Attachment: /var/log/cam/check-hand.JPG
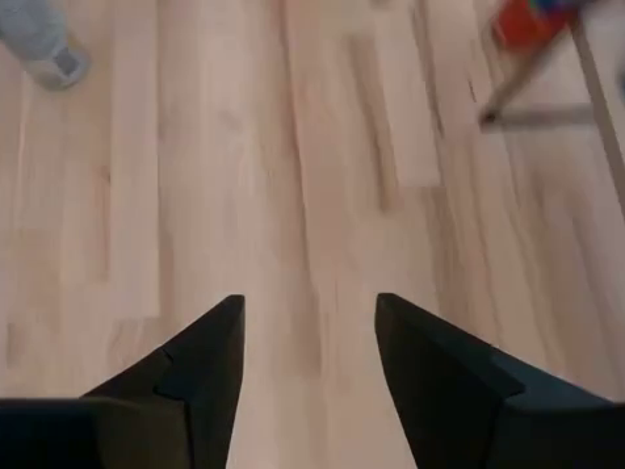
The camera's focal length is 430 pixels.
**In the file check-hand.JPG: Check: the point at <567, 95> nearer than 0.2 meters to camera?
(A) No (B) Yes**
A

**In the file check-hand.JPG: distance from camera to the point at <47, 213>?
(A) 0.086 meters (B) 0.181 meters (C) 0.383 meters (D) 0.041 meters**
C

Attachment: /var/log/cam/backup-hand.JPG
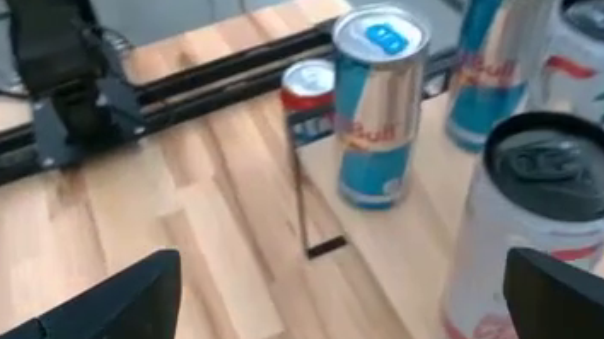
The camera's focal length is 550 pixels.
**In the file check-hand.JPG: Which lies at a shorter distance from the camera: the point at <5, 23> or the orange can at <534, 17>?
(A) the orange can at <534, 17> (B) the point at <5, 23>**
B

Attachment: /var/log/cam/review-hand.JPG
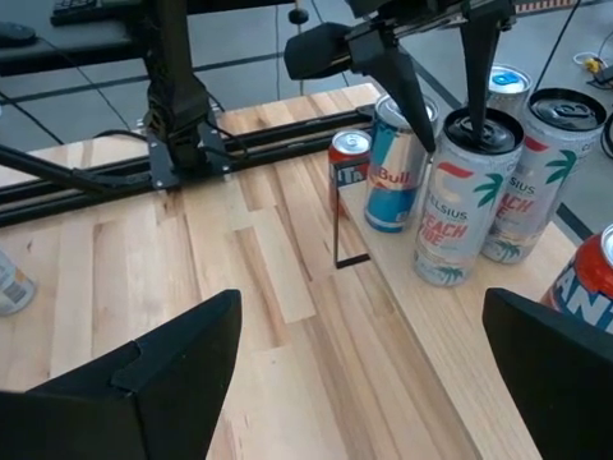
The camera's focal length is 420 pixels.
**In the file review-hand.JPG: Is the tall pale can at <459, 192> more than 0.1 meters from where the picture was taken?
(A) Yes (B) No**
A

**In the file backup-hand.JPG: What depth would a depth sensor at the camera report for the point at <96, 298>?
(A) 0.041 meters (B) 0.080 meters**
B

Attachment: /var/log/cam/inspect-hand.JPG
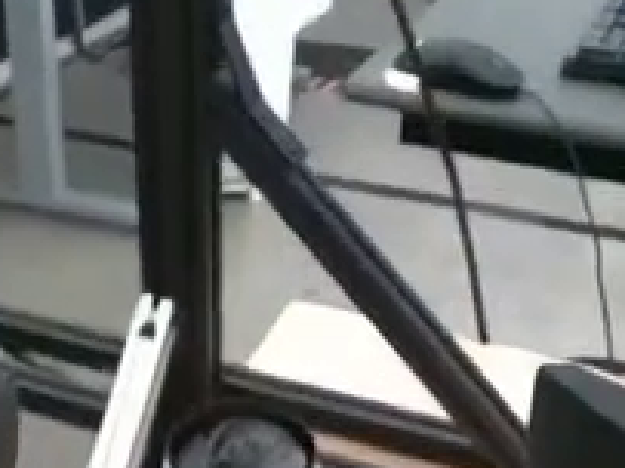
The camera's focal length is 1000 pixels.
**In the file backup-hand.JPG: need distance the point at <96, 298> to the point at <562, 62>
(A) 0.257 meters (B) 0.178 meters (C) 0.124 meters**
A

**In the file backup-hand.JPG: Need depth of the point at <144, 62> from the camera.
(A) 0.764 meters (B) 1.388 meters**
A

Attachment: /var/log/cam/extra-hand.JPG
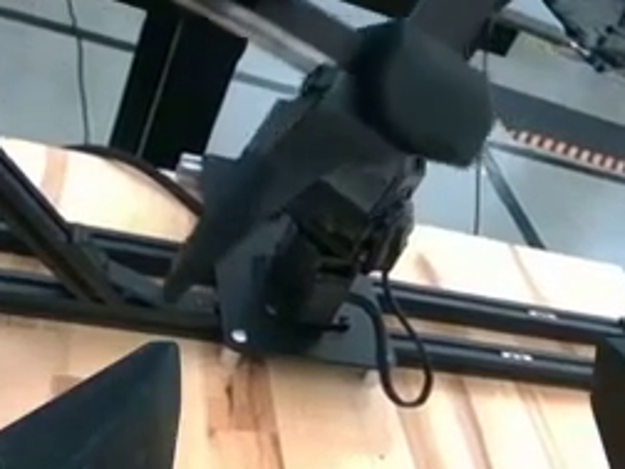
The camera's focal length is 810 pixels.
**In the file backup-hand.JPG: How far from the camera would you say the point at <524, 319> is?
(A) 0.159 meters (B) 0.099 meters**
B

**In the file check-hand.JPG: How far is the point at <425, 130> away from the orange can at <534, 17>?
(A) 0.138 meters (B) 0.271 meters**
A

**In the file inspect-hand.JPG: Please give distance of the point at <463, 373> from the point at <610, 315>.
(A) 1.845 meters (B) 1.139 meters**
A

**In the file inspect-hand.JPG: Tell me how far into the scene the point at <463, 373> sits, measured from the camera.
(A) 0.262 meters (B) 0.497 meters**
B

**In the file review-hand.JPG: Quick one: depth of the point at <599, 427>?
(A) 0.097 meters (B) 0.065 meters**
B

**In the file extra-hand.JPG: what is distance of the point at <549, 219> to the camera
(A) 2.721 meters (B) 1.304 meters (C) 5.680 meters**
A

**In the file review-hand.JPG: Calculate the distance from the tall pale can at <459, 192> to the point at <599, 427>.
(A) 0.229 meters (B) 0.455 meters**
A

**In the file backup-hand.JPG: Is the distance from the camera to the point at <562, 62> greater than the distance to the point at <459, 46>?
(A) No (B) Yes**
A

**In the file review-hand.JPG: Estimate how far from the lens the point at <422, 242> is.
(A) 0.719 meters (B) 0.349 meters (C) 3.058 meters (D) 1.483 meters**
B

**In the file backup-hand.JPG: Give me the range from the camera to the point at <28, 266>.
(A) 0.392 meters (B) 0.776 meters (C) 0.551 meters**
C

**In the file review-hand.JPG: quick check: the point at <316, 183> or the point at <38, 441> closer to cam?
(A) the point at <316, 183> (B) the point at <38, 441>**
B

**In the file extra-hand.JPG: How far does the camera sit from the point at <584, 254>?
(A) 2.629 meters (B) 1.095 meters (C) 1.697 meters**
A

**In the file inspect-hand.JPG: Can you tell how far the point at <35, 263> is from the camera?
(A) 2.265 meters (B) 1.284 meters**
A

